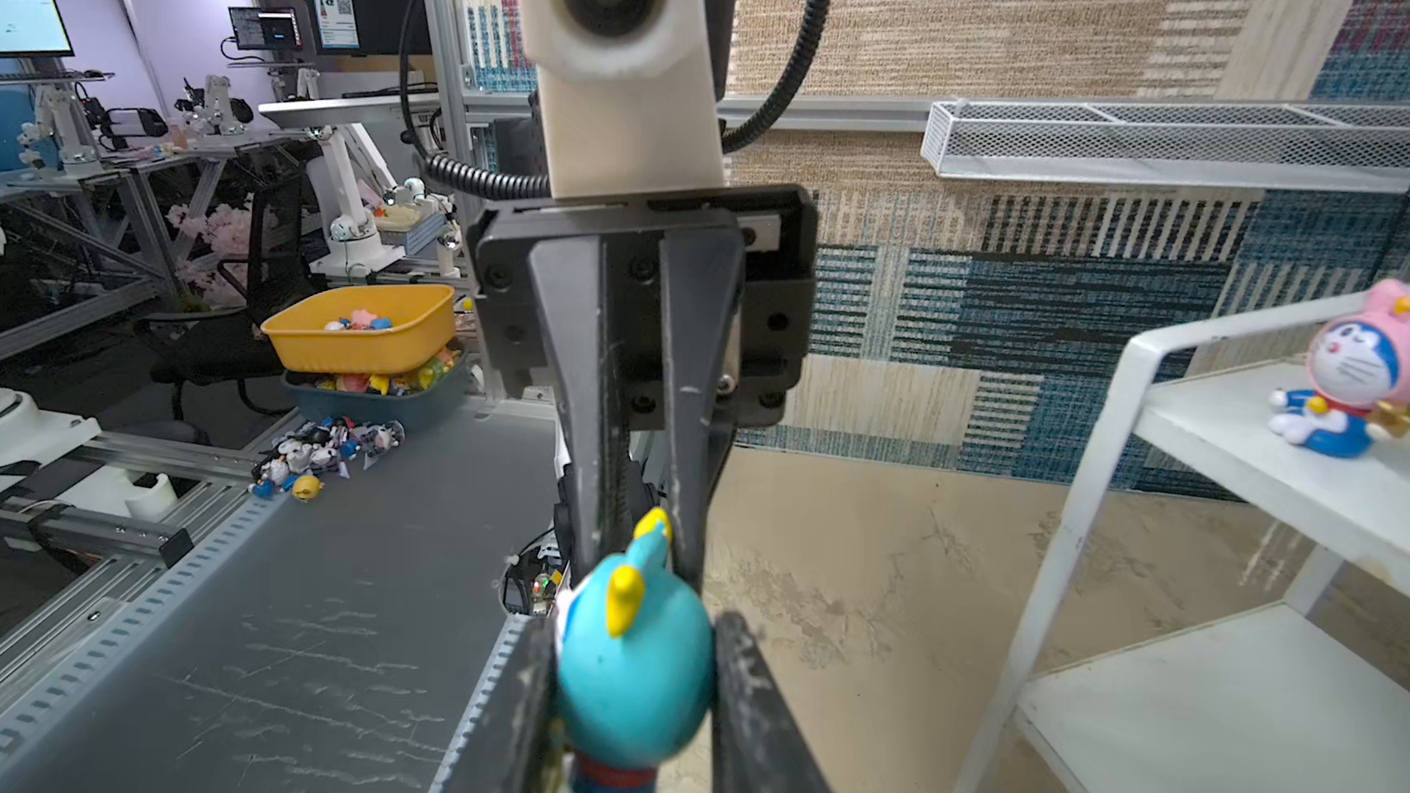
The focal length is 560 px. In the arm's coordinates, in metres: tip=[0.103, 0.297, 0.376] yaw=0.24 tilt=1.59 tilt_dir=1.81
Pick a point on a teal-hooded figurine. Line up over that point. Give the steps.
Teal-hooded figurine: at (635, 663)
Where the gripper would land: (626, 655)
Offset right in the picture ~ 0.002 m
Offset up in the picture ~ -0.011 m
Picture right, in the arm's axes = (cos(yaw), sin(yaw)) = (cos(0.24), sin(0.24)) = (0.971, 0.238)
Picture up, in the arm's axes = (-sin(yaw), cos(yaw)) = (-0.238, 0.971)
Move = offset right * picture right + offset up * picture up = 0.002 * (0.971, 0.238) + (-0.011) * (-0.238, 0.971) = (0.005, -0.010) m
New position = tip + move = (0.103, 0.297) + (0.005, -0.010) = (0.108, 0.287) m
Length of the move = sqrt(0.005**2 + (-0.010)**2) = 0.011 m
Lined up before the move (within 0.02 m)? 0.011 < 0.02, so yes
